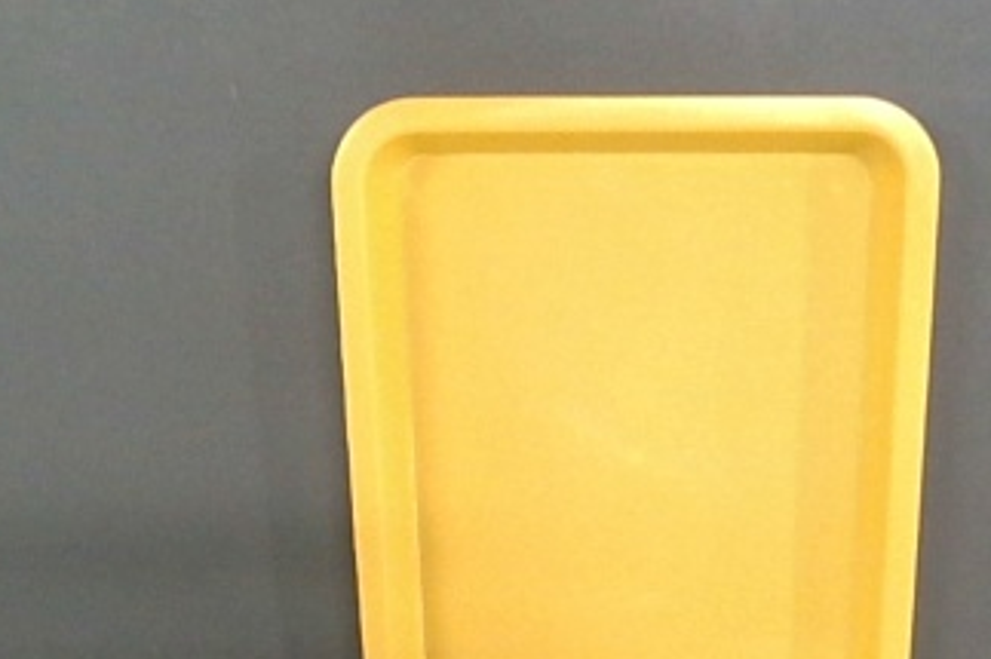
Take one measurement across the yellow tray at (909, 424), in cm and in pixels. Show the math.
Physical span ≈ 26.6 cm
Edge pixels: (348, 447), (925, 447)
Span in the image = 925 − 348 = 577 px
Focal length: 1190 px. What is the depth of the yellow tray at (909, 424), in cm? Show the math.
Depth = focal length × physical span / span in the image = 1190 × 26.6 / 577 = 54.9 cm
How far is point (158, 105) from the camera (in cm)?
53.5
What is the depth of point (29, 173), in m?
0.544
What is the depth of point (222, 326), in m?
0.562
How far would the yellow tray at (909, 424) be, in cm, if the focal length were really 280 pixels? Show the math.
Depth = focal length × physical span / span in the image = 280 × 26.6 / 577 = 12.9 cm
